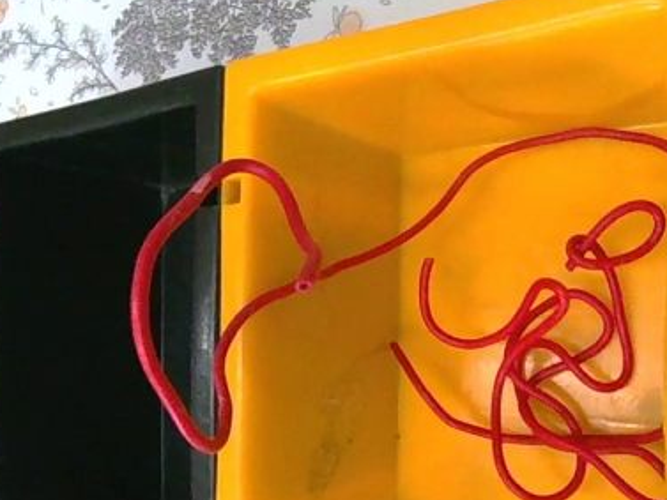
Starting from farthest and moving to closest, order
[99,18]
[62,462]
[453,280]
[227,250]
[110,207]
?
[99,18]
[110,207]
[62,462]
[453,280]
[227,250]

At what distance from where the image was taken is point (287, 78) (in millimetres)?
177

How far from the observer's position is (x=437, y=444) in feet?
0.738

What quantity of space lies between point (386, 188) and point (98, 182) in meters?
0.124

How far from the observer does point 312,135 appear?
0.200 m

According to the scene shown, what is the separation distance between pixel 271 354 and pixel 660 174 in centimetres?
12.0

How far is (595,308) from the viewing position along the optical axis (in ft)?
0.650

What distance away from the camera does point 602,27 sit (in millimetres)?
136

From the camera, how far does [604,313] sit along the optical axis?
19.5cm

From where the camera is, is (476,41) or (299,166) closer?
(476,41)

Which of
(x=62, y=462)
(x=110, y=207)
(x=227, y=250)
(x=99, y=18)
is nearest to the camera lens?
(x=227, y=250)

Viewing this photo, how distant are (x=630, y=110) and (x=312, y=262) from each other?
9.4 cm

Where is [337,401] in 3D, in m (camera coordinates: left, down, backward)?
(-0.001, 0.046, -0.206)

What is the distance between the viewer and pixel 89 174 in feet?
0.919

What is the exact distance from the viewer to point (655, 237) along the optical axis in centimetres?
18.7

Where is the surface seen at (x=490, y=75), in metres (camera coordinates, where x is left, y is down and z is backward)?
(-0.037, -0.040, -0.162)

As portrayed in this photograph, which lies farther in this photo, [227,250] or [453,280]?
[453,280]

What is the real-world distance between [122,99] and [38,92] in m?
0.194

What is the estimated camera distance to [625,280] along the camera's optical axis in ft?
0.639

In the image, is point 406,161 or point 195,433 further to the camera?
point 406,161

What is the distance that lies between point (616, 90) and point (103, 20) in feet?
0.877

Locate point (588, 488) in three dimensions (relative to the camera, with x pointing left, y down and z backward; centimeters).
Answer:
(-7.6, 7.1, -19.6)

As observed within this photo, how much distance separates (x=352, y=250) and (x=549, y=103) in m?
0.073
